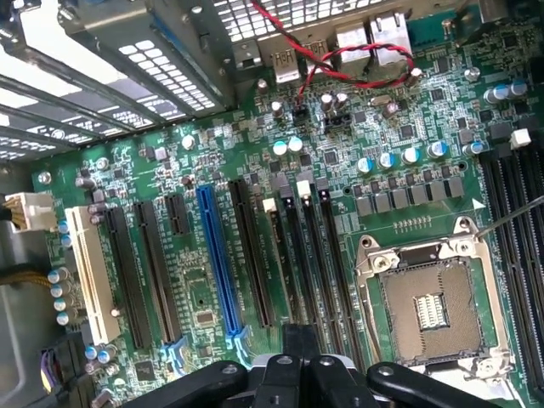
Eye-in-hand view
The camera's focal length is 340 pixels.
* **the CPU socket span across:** 48 millimeters.
